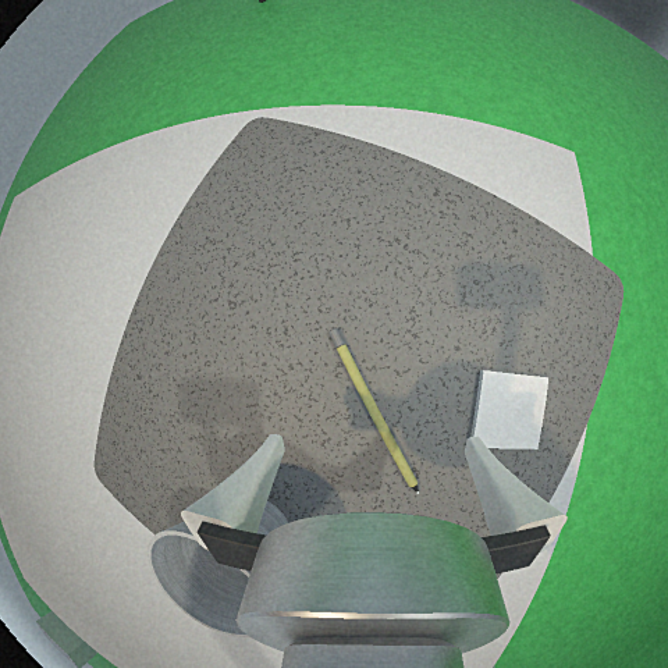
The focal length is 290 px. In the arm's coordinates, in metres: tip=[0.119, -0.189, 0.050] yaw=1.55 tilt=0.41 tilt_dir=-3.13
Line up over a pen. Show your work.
Pen: at (373, 409)
Spot straight below the gripper: (376, 421)
Offset right in the picture ≈ -0.002 m
Offset up in the picture ≈ 0.009 m
Picture right, in the arm's axes = (cos(yaw), sin(yaw)) = (cos(1.55), sin(1.55)) = (0.021, 1.000)
Picture up, in the arm's axes = (-sin(yaw), cos(yaw)) = (-1.000, 0.021)
Move = offset right · picture right + offset up · picture up = -0.002 · (0.021, 1.000) + 0.009 · (-1.000, 0.021) = (-0.009, -0.002) m
Goal = tip + move = (0.119, -0.189) + (-0.009, -0.002) = (0.110, -0.191) m
Distance to move = √((-0.009)² + (-0.002)²) = 0.009 m
Already lined up (within 0.02 m)? 0.009 < 0.02, so yes
